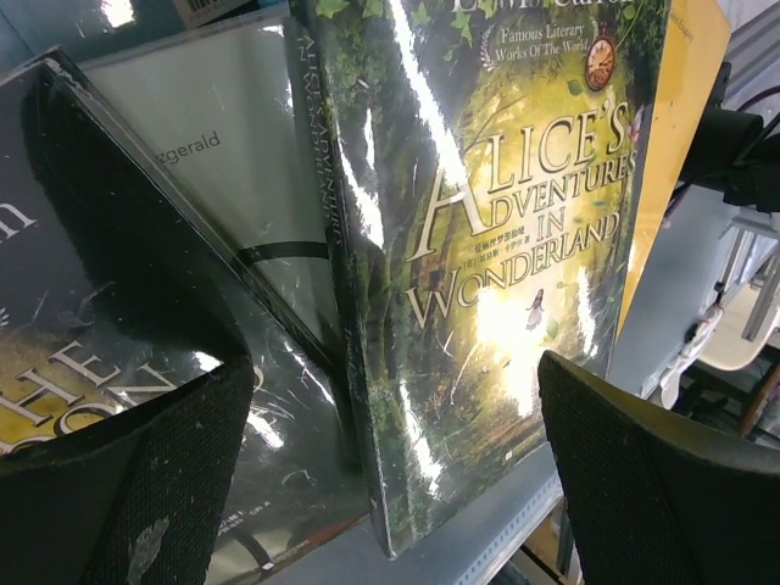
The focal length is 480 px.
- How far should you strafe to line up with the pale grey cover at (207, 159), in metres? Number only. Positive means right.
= -0.051
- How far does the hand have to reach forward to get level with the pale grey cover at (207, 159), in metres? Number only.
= 0.032
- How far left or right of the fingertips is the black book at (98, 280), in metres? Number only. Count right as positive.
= -0.074
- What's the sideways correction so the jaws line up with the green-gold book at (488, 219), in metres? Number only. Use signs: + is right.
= 0.031
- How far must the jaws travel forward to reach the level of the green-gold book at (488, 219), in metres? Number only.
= 0.038
